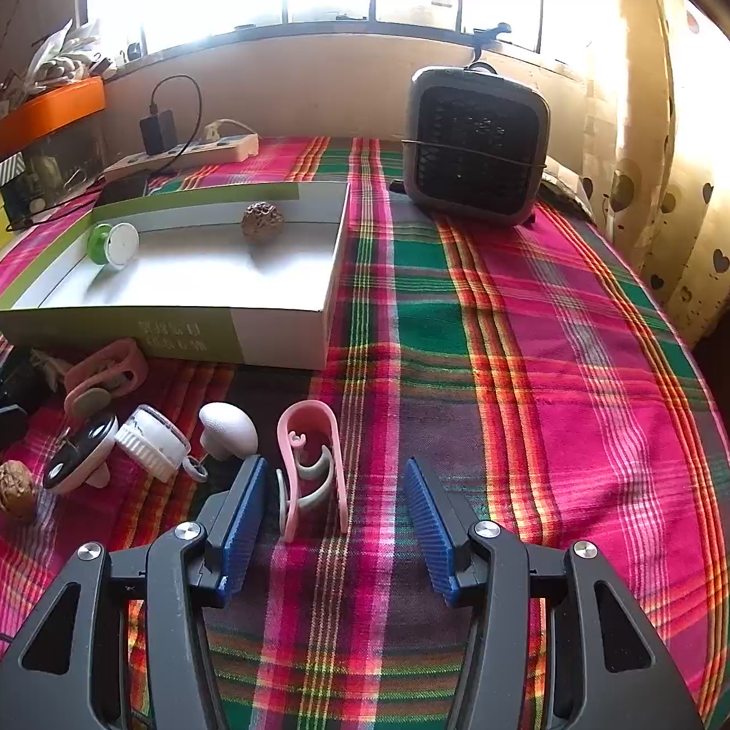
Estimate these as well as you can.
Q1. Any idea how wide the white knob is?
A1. about 1.9 cm

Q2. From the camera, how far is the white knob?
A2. about 11.3 cm

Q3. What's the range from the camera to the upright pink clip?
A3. about 11.8 cm

